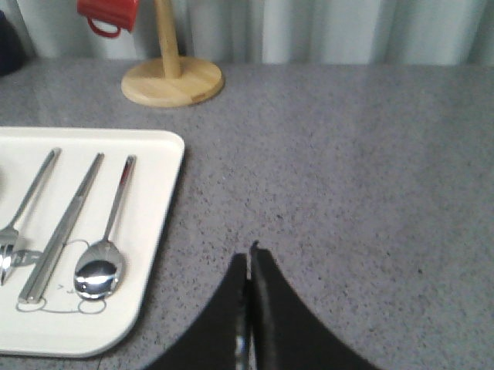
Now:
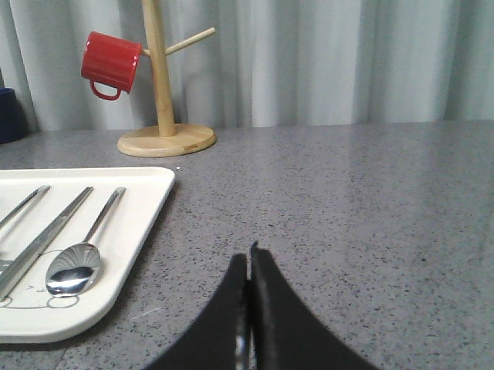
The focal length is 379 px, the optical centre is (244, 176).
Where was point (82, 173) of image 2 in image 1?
[90, 134]
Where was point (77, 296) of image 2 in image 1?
[104, 300]
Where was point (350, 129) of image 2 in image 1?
[366, 73]
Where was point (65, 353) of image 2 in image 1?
[100, 364]
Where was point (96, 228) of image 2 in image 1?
[114, 217]
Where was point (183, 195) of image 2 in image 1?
[193, 168]
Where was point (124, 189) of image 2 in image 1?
[135, 158]
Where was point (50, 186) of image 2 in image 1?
[61, 150]
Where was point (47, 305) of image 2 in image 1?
[78, 310]
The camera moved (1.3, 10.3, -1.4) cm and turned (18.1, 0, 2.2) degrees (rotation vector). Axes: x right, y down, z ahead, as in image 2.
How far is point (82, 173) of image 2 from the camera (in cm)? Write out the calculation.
In image 1: (90, 134)
Lens distortion: small
With the camera's turn undone = (90, 134) rotated by (-18.1, 0, -2.2) degrees = (88, 261)
Shift in y = 261 − 173 = 88 px
Pixels from centre = 261 − 176 = 85 px
Depth = (focal length × move down − pixels from centre × move ahead) / shift = (379 × 10.3 − 85 × (-1.4)) / 88 = (3903.7 − (-119)) / 88 = 4022.7 / 88 = 45.7 cm
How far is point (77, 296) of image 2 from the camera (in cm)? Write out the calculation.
In image 1: (104, 300)
Lens distortion: small
With the camera's turn undone = (104, 300) rotated by (-18.1, 0, -2.2) degrees = (87, 460)
Shift in y = 460 − 296 = 164 px
Pixels from centre = 460 − 176 = 284 px
Depth = (focal length × move down − pixels from centre × move ahead) / shift = (379 × 10.3 − 284 × (-1.4)) / 164 = (3903.7 − (-397.6)) / 164 = 4301.3 / 164 = 26.2 cm
